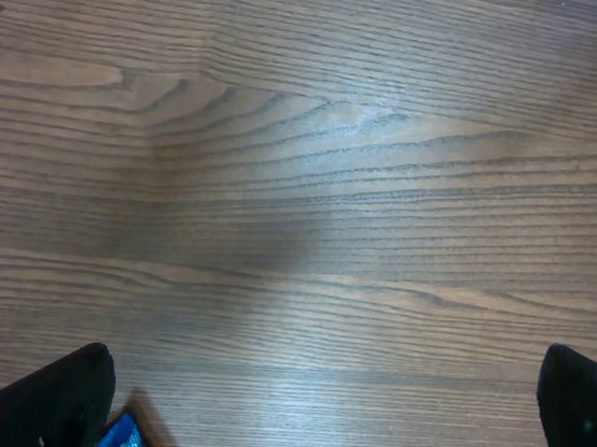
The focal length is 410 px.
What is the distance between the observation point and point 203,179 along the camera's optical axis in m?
0.27

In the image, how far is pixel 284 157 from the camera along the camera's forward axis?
270 millimetres

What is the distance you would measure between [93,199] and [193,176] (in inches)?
2.55

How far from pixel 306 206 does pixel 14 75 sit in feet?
0.64

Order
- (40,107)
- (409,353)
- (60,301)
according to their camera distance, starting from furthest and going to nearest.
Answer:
1. (409,353)
2. (60,301)
3. (40,107)

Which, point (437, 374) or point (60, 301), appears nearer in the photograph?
point (60, 301)

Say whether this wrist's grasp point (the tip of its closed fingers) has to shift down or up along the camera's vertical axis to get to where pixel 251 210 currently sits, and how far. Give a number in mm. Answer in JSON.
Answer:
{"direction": "up", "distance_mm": 43}

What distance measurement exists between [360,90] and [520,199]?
0.468 ft

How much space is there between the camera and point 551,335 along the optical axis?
30.9 centimetres

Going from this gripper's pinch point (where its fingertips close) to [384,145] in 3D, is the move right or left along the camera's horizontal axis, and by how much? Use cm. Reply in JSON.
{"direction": "right", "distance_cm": 5.5}

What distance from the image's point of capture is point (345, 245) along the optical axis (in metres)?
0.28

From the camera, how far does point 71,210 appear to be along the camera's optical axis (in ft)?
0.87

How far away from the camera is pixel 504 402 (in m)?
0.32

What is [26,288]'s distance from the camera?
27.3cm

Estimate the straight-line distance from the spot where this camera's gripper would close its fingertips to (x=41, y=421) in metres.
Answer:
0.05

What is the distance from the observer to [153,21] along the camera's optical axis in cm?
25.1

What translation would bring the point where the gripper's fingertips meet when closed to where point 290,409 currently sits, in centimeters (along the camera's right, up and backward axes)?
(-1.0, -10.5, -20.7)

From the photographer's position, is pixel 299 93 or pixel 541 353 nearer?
pixel 299 93

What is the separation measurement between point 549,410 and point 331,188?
8.16 inches

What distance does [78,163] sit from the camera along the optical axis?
262mm

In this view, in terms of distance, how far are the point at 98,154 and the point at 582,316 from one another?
375 millimetres

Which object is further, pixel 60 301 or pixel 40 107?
pixel 60 301

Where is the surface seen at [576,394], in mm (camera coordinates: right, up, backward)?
(53, -32, -73)

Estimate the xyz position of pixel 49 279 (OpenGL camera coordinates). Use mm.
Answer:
(-164, -37, -273)

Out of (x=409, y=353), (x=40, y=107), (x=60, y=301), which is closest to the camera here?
(x=40, y=107)

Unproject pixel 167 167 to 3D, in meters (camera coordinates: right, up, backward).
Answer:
(-0.084, 0.037, -0.266)

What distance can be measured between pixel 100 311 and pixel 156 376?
6.1cm
